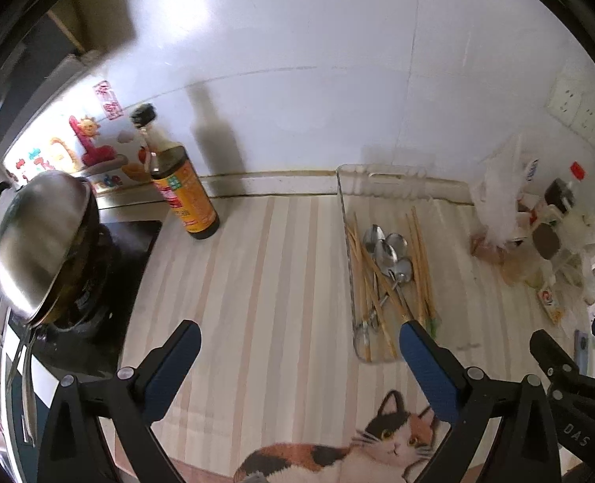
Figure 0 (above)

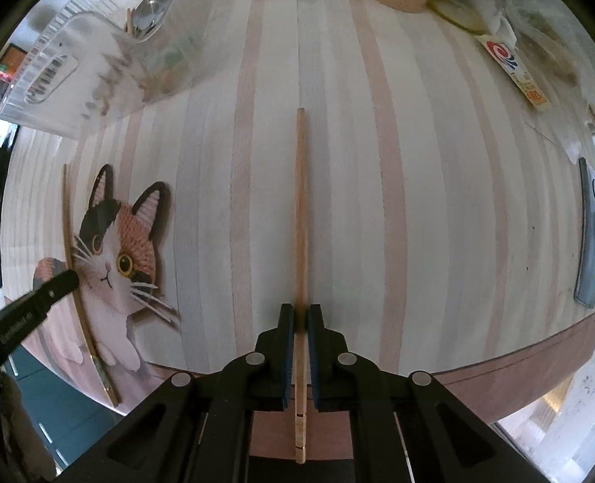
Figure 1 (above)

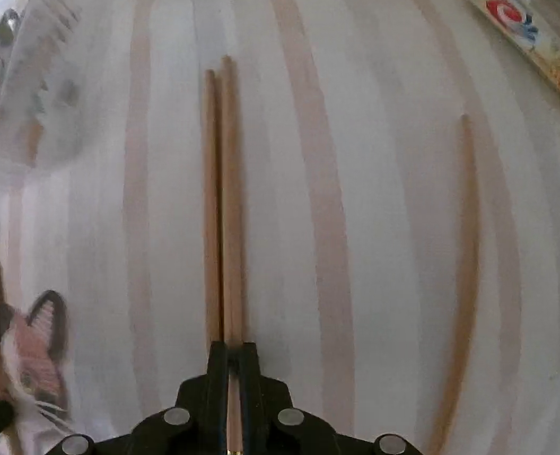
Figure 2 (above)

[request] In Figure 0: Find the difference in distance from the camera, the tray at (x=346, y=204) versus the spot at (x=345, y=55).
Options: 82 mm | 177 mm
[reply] 177 mm
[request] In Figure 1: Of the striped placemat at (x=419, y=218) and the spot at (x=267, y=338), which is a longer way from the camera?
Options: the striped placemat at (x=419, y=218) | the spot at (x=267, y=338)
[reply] the striped placemat at (x=419, y=218)
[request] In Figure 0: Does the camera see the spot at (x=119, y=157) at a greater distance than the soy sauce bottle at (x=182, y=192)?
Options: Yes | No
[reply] Yes
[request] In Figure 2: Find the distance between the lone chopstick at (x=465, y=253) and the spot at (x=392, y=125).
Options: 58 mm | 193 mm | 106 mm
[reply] 58 mm
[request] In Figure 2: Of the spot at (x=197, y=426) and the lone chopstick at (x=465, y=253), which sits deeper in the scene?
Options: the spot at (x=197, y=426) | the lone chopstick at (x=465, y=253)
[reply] the lone chopstick at (x=465, y=253)
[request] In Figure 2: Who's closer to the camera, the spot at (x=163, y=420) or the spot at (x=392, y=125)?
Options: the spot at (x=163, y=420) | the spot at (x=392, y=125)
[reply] the spot at (x=163, y=420)
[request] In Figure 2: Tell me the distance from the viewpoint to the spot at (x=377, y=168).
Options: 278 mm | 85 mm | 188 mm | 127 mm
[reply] 127 mm
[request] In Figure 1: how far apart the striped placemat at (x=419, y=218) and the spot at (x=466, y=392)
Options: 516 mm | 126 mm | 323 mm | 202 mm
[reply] 126 mm
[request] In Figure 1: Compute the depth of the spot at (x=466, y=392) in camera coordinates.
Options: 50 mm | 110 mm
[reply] 110 mm
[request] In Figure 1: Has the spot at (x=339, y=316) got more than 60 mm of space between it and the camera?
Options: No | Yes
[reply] Yes
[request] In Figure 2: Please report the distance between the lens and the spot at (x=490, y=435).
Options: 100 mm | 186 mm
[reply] 100 mm
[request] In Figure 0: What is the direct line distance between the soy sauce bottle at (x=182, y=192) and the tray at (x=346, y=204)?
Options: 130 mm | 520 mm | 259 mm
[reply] 259 mm
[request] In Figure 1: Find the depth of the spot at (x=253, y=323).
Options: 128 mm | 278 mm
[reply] 128 mm
